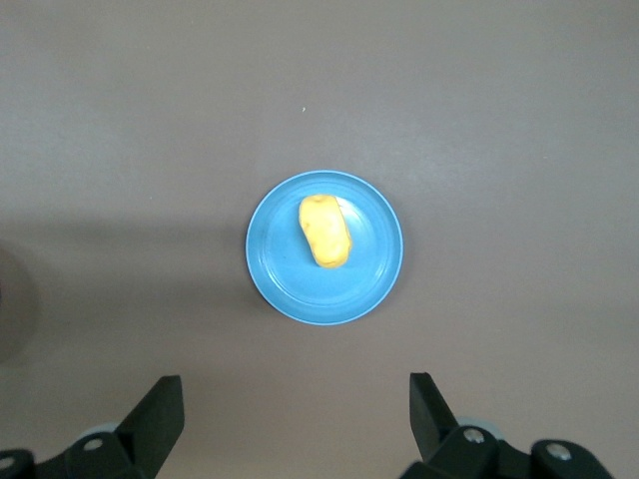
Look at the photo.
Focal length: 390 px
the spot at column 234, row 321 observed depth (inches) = 21
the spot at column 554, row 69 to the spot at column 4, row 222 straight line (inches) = 29
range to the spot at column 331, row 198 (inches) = 18
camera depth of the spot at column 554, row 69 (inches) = 19
